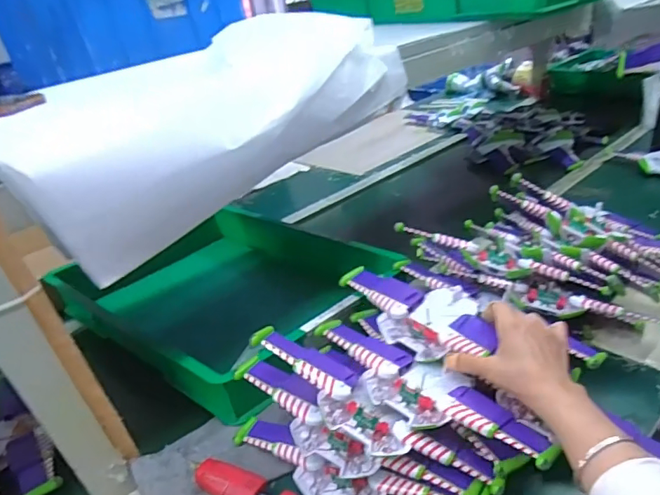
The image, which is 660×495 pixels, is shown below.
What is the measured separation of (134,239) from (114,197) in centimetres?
4.8

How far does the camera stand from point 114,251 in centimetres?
52.3

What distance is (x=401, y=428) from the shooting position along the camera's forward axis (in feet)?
1.597

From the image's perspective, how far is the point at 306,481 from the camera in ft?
1.736

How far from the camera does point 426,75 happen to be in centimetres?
86.3

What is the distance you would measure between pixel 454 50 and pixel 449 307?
0.446m

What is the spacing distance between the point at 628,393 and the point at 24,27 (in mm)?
1730

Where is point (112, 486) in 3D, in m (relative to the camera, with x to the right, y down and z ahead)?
(-0.235, 0.263, 0.552)

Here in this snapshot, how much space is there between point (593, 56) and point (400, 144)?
35.23 inches

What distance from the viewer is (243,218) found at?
1.086 m

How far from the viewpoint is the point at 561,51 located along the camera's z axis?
2.156 meters

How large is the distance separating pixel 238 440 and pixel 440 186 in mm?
1026

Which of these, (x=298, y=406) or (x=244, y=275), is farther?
(x=244, y=275)

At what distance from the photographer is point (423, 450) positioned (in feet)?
1.551

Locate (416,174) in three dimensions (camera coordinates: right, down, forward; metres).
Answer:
(0.246, -0.192, 1.448)

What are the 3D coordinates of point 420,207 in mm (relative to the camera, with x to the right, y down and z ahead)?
(262, -103, 1464)

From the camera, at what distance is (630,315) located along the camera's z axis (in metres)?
0.607

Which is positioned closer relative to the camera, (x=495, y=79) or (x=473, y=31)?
(x=473, y=31)

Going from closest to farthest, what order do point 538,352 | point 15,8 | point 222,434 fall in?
1. point 538,352
2. point 222,434
3. point 15,8

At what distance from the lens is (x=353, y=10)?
109.6 centimetres

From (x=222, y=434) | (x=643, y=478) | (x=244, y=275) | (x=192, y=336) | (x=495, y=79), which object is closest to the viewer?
(x=643, y=478)

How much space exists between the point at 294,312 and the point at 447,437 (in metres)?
0.451

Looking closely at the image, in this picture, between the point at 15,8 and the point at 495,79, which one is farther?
the point at 495,79
